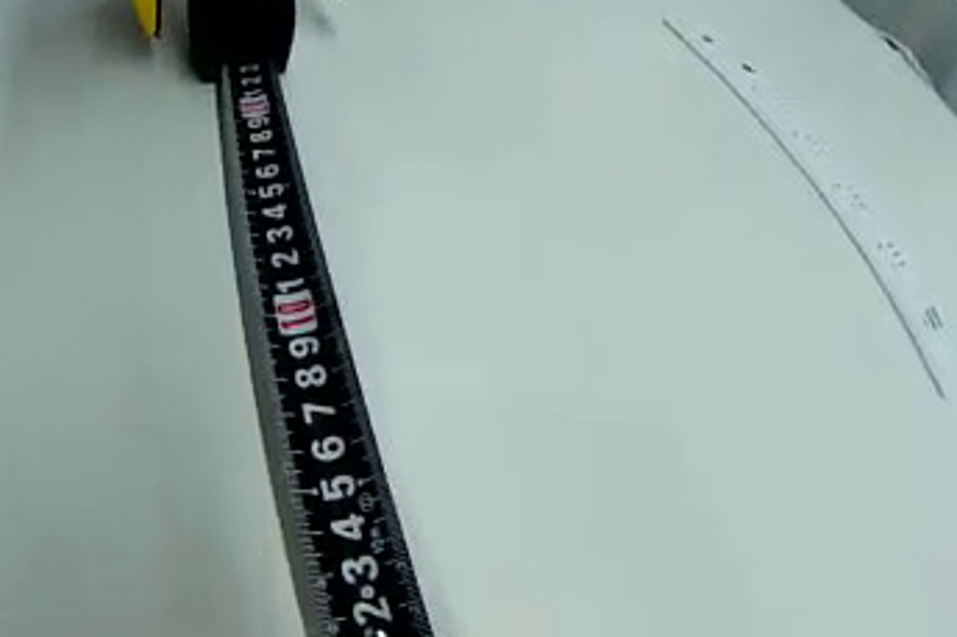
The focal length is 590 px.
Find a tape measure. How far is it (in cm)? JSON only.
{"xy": [354, 577], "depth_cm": 12.5}
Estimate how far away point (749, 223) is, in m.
0.212
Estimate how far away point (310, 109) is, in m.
0.203
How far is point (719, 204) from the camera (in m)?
0.214
